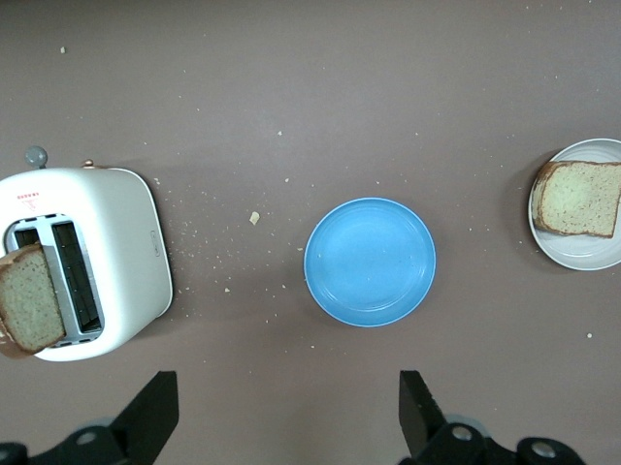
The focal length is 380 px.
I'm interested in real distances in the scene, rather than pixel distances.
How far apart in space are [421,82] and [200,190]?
36.5 cm

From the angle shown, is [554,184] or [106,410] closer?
[554,184]

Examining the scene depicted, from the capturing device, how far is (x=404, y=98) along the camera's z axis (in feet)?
1.82

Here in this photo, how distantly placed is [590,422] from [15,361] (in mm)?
951

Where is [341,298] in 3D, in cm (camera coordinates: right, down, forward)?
(4.3, 9.7, 58.8)

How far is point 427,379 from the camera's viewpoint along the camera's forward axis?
61.5 cm

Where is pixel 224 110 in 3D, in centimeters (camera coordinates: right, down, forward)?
(-13.0, -18.5, 55.0)

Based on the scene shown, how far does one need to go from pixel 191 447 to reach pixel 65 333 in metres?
0.32

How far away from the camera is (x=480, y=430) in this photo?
62.8 centimetres

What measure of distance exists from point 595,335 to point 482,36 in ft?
1.67

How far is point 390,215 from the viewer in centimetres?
56.9

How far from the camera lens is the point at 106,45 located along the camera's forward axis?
0.54 m

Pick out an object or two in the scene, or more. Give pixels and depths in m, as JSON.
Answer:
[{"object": "plate", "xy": [580, 256], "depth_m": 0.583}, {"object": "slice", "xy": [580, 200], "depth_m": 0.548}, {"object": "toaster", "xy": [116, 243], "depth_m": 0.432}]

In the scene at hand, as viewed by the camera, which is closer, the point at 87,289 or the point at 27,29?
the point at 87,289

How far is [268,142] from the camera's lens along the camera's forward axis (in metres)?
0.56

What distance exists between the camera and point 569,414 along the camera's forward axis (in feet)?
2.06

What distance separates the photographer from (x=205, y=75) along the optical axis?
1.781ft

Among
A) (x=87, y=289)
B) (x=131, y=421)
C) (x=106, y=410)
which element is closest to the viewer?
(x=131, y=421)
